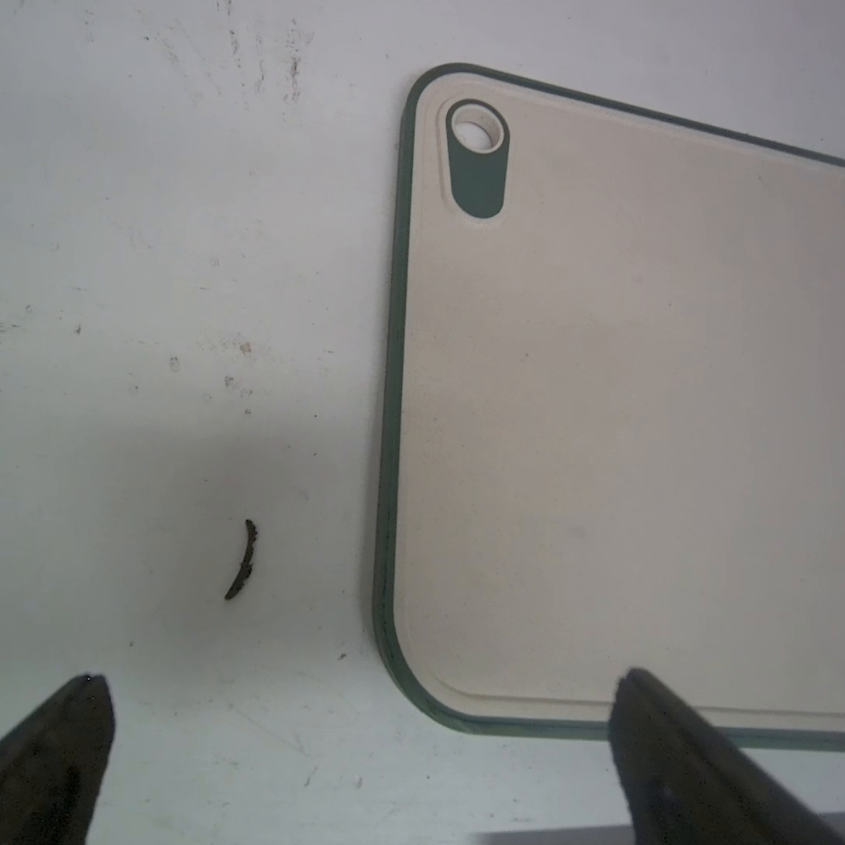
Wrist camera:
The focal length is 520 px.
So how far away from us is the cutting board at (751, 432) in this picture? Answer in a sentence. It's 23.6 cm away.
does the gripper need to shift right to line up with the small dark scrap at (245, 568)
(Y/N) N.
How far ahead of the fingertips is the small dark scrap at (245, 568), measured along the gripper's pointing direction? Tell me briefly. Estimated 7.5 cm.
Give the lateral move that would center the gripper on the cutting board at (751, 432). Tell me briefly. Around 17.5 cm right.
